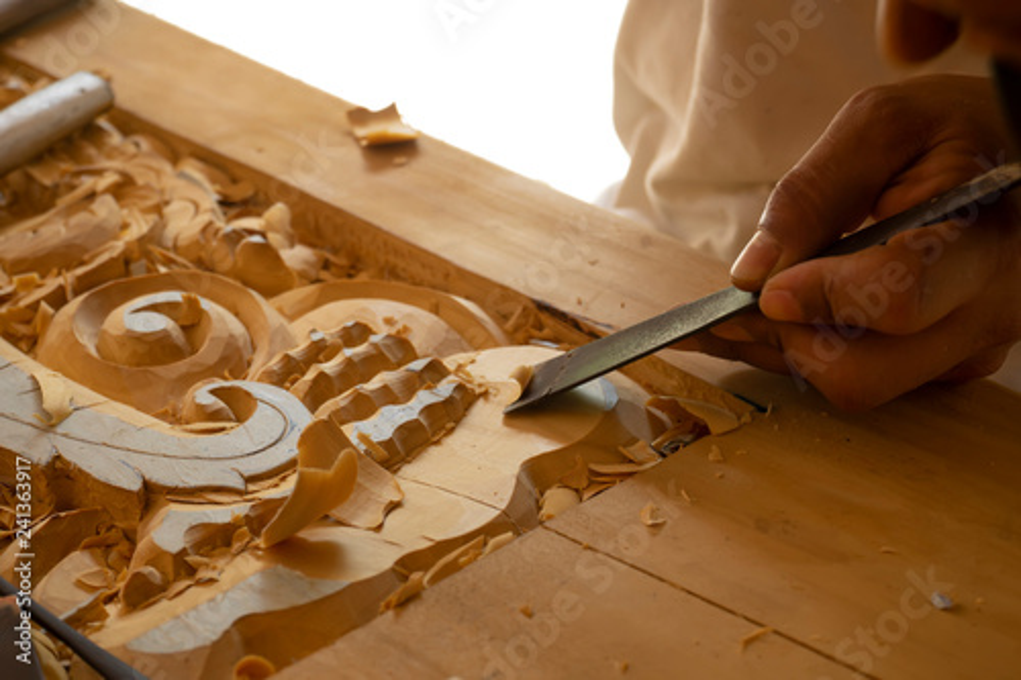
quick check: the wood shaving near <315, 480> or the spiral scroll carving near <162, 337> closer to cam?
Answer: the wood shaving
